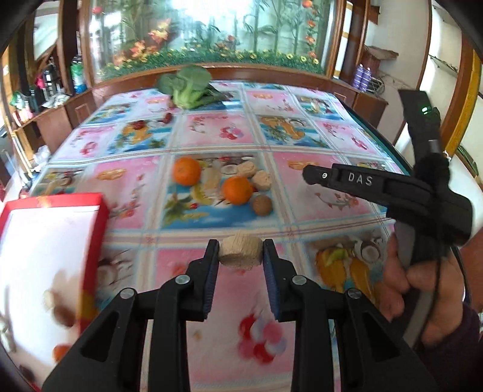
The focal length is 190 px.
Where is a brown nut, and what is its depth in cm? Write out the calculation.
Position in the image: (262, 205)
Endpoints: (256, 195), (268, 214)
Size in pixels = sqrt((268 - 256)^2 + (214 - 195)^2) = 22 px
Real size: about 2.4 cm
Depth = focal length * real size / size in pixels = 190 * 2.4 / 22 = 20.7 cm
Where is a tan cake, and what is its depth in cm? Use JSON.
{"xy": [241, 251], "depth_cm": 10.2}
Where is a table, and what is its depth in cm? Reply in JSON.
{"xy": [305, 208], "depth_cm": 21.1}
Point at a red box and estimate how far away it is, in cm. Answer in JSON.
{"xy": [100, 211], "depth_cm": 15.9}
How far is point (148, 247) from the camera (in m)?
0.165
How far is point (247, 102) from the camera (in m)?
0.421
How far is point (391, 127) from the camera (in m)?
1.130
